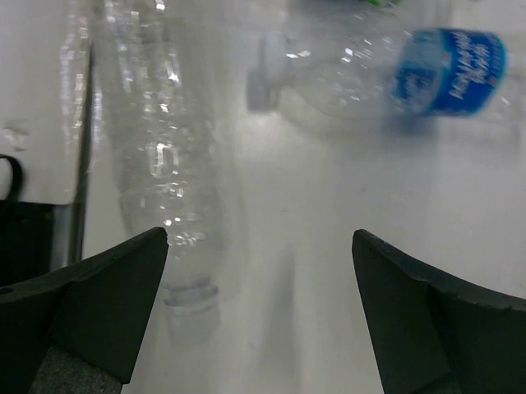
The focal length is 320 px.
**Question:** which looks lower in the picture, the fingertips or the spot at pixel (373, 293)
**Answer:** The spot at pixel (373, 293).

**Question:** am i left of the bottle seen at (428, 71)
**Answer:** Yes

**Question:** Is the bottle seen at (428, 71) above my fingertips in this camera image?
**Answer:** Yes.

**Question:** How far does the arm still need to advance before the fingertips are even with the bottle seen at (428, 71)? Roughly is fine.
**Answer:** Approx. 0.11 m.

